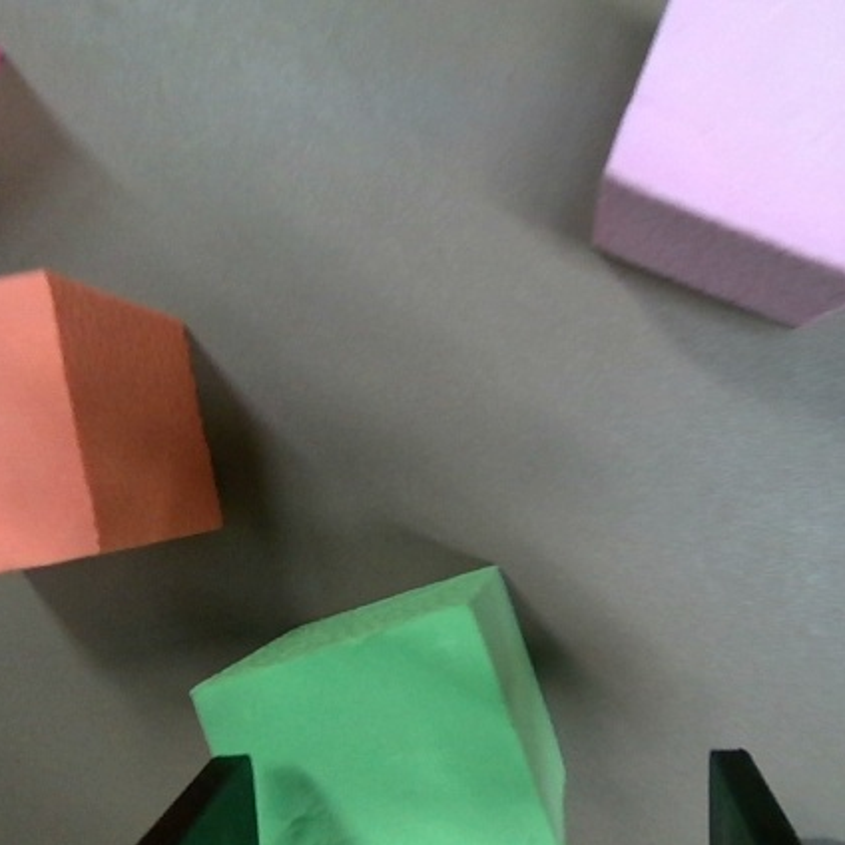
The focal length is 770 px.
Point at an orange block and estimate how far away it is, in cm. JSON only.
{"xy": [48, 443], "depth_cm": 15.5}
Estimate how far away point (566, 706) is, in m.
0.209
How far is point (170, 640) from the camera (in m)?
0.214
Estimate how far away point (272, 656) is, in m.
0.165
